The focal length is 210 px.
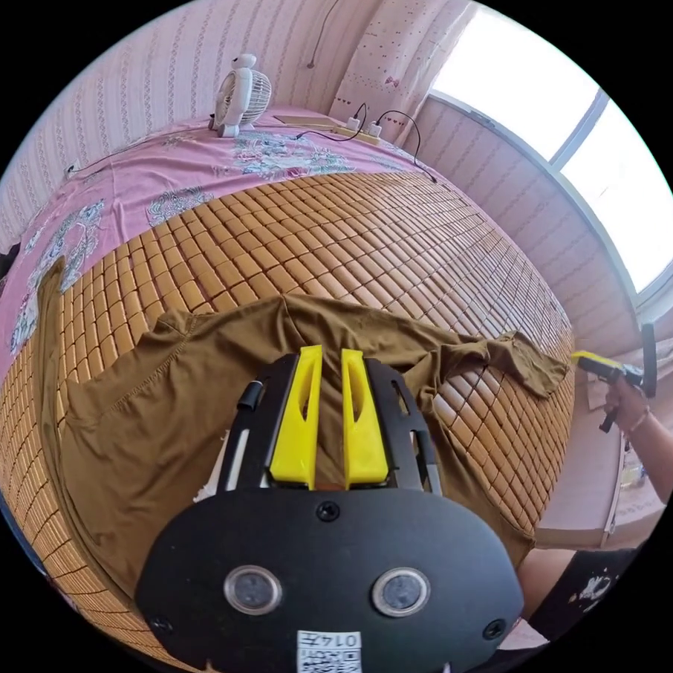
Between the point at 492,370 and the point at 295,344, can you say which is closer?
the point at 295,344

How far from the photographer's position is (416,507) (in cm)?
4.3

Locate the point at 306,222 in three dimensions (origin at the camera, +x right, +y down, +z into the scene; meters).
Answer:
(-0.046, -0.177, 0.297)

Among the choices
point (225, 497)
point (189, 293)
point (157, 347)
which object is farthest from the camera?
point (189, 293)

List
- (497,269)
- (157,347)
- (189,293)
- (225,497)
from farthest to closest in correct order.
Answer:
(497,269), (189,293), (157,347), (225,497)

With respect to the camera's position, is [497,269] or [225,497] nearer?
[225,497]

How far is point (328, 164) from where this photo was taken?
1.418 ft

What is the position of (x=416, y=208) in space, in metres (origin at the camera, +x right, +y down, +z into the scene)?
(0.187, -0.304, 0.423)

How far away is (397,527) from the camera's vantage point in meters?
0.039

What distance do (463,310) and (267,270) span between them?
11.86 inches

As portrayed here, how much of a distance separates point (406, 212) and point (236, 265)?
14.53 inches

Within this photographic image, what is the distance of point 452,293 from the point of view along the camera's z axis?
0.317 meters

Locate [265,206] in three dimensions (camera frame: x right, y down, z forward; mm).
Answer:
(-116, -213, 297)

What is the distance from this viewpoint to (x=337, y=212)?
1.080 feet

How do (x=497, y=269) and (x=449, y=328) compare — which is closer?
(x=449, y=328)

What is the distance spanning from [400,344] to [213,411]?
0.697 feet

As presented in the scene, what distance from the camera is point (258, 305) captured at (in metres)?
0.211

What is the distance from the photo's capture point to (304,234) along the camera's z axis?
0.930 feet

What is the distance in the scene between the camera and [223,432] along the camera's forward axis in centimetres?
16.1

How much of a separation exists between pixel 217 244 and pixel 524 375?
1.721ft

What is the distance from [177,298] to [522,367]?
528mm

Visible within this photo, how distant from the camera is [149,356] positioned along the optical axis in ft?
0.526

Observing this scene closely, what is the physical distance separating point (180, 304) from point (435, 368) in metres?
0.303
